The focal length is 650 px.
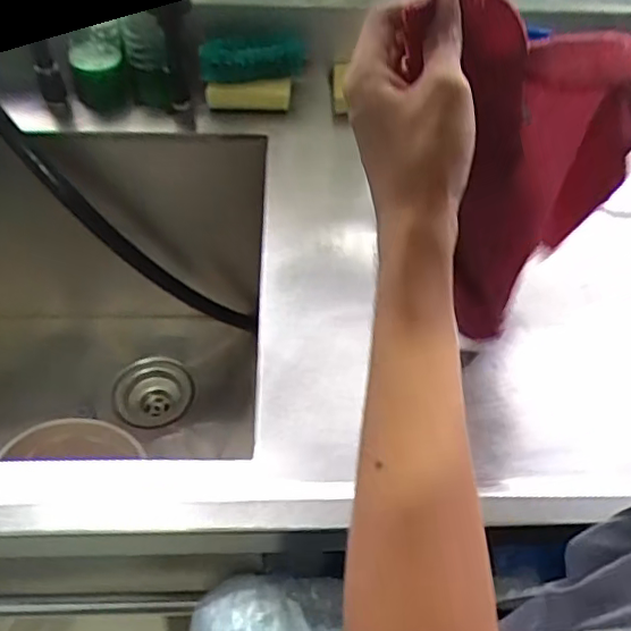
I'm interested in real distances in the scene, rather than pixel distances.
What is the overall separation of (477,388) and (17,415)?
0.696 m

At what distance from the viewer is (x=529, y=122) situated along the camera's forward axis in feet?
1.362

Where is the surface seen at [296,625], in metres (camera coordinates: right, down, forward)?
(-0.020, 0.329, 0.692)

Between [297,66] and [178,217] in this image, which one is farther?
[178,217]

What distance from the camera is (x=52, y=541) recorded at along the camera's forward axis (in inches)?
18.87

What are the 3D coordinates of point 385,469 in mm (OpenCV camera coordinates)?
(30, 65, 277)

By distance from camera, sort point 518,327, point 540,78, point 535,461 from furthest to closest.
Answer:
point 518,327
point 535,461
point 540,78

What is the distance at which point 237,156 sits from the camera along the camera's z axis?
2.592 feet

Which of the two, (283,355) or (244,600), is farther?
(244,600)

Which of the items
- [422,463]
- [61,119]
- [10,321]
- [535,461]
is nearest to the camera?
[422,463]

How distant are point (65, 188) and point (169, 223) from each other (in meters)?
0.160

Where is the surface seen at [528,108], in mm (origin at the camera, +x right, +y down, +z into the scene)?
(131, -127, 401)

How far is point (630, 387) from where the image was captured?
0.584 meters

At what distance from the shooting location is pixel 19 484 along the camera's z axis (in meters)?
0.493

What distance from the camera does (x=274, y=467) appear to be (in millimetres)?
510

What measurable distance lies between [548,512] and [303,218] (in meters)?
0.482

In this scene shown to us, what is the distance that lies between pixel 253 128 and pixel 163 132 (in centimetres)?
10.6

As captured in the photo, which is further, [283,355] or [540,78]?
[283,355]

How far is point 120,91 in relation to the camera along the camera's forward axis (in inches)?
31.38

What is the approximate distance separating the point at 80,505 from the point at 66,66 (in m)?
0.536

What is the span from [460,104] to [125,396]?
30.34 inches

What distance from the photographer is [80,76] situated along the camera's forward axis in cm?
78.3

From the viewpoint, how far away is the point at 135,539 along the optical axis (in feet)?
1.582
